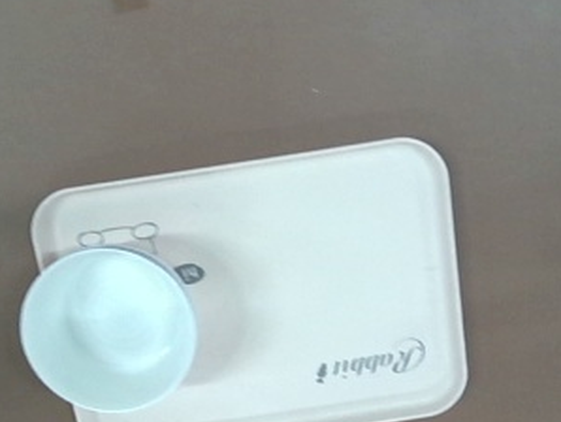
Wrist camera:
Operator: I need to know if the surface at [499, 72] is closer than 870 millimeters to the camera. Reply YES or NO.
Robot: YES
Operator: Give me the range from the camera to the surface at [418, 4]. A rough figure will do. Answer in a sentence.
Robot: It's roughly 517 millimeters from the lens.
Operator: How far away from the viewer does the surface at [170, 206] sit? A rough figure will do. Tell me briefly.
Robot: Looks like 537 millimeters.
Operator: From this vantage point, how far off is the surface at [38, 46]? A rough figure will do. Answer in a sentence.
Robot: The camera is 516 millimeters from the surface at [38, 46].
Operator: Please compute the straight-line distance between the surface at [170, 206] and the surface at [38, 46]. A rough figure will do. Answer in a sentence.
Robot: I'd say 143 millimeters.
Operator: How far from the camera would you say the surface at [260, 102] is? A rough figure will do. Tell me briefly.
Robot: Close to 526 millimeters.
